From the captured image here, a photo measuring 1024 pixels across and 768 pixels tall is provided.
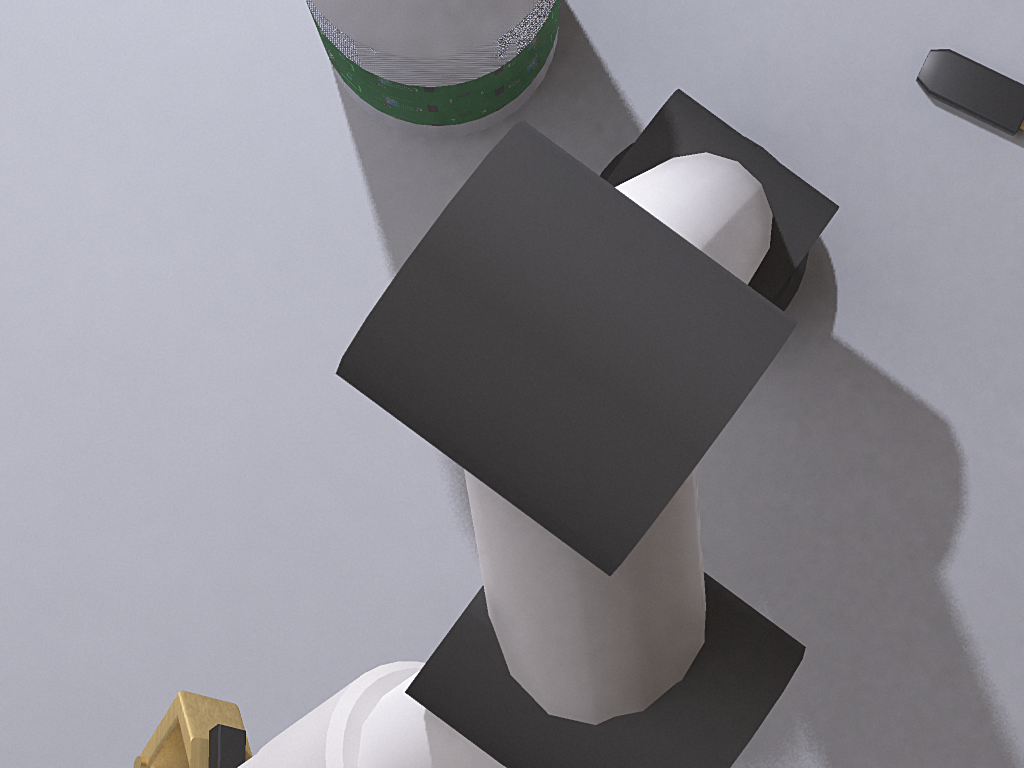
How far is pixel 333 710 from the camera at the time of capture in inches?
36.56

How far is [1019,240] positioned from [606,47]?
6.67 inches

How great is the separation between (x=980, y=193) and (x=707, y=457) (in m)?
0.141

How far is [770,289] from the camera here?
1280mm

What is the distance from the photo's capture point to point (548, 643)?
32.57 inches

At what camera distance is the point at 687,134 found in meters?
1.287

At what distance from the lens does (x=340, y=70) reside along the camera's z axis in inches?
52.85

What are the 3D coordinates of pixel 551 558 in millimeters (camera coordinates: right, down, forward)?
(8, 36, 794)

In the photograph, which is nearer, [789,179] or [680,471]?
[680,471]

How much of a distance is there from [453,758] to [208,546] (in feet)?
1.737

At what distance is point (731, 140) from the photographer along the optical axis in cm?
129.6

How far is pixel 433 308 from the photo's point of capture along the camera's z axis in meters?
0.739

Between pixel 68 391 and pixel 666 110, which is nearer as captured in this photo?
pixel 666 110

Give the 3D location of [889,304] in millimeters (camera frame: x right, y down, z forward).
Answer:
(140, -30, 1415)

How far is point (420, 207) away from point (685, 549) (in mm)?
615

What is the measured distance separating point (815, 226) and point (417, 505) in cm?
21.1

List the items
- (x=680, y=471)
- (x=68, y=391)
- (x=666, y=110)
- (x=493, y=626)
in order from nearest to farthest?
(x=680, y=471) → (x=493, y=626) → (x=666, y=110) → (x=68, y=391)

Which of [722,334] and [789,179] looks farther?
[789,179]

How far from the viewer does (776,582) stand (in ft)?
4.627

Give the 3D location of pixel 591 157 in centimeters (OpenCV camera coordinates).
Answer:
(3.0, -8.4, 141.8)

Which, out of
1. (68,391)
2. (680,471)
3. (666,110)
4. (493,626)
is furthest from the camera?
(68,391)

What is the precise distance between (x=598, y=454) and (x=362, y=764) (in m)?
0.203

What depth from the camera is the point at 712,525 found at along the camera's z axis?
1411 millimetres
